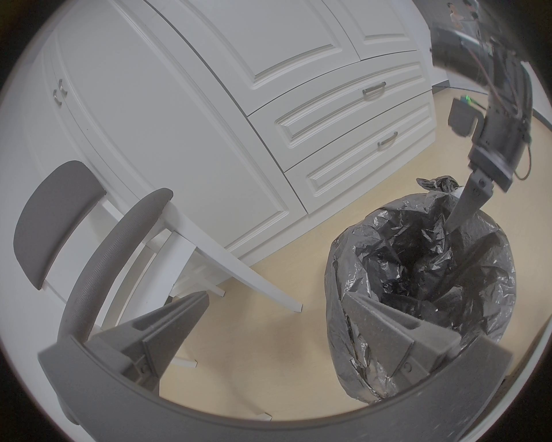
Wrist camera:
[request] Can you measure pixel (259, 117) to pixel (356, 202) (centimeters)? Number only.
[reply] 45.6
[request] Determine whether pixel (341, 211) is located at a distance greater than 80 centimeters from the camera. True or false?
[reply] false
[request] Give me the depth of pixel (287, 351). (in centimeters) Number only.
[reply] 32.0
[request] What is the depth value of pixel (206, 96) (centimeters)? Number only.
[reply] 27.3
